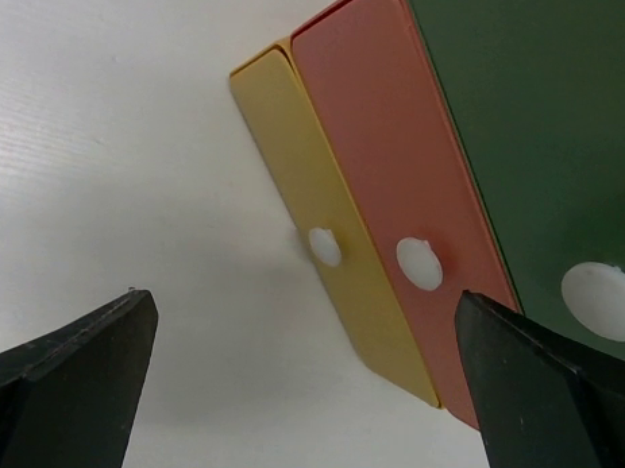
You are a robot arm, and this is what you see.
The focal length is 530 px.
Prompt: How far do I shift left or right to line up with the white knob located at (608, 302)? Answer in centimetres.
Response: Right: 7.3 cm

